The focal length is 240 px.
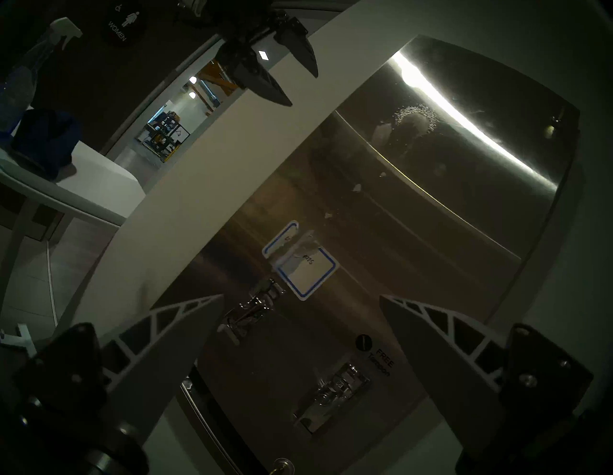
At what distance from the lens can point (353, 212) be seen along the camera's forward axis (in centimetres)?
26.9

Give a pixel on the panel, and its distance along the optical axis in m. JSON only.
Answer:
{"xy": [365, 216], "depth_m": 0.263}

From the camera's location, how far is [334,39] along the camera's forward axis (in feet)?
1.615

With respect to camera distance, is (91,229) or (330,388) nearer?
(330,388)

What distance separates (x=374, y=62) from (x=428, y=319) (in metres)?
0.522

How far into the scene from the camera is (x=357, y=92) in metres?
0.334

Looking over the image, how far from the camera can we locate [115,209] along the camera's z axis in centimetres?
53.6

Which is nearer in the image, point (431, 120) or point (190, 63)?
point (431, 120)

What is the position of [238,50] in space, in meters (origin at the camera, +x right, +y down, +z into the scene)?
(-0.076, -0.219, 0.247)

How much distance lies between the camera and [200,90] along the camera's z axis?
3.718 meters

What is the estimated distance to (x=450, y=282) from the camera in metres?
0.211

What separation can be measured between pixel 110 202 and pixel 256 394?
1.993ft

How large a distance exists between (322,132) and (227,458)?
430 mm

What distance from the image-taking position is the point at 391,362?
20.5 cm

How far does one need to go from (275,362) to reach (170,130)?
181.82 inches

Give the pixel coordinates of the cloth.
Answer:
(46, 139)

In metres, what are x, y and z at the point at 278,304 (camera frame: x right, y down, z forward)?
(-0.027, 0.078, 0.261)

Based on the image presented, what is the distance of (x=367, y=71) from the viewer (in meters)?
0.419

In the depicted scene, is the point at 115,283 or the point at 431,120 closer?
the point at 431,120
